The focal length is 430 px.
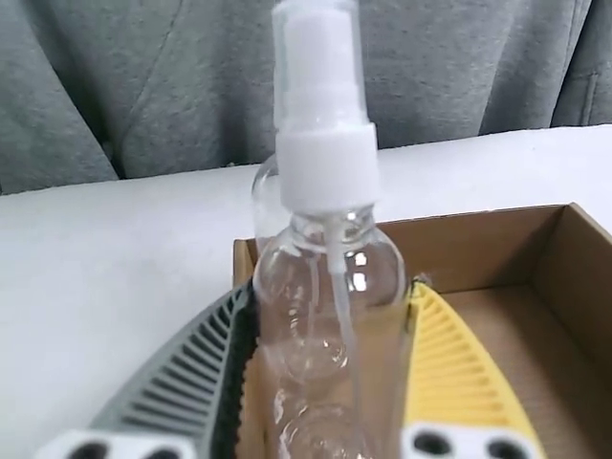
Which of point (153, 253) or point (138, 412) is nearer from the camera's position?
point (138, 412)

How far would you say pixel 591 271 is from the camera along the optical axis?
0.625ft

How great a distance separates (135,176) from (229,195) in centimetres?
9.8

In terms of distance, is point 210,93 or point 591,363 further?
point 210,93

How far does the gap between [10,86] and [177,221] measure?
148 millimetres

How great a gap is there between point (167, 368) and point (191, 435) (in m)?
0.019

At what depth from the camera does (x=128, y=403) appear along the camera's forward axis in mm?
87

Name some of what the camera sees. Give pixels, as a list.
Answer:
- clear bottle (322, 270)

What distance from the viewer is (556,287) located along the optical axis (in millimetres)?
213

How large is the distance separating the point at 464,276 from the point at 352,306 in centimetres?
13.4

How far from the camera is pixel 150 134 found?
1.122 feet

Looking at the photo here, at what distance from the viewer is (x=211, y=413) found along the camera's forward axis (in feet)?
0.281

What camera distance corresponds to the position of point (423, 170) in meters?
0.343

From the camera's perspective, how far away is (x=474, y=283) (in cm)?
22.7

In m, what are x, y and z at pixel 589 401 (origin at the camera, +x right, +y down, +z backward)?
(0.121, 0.073, -0.185)

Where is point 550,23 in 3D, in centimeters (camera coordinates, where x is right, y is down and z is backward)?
(18.5, -15.8, -32.8)

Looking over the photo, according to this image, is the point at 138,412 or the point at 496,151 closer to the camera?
the point at 138,412

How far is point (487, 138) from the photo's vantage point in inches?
14.72
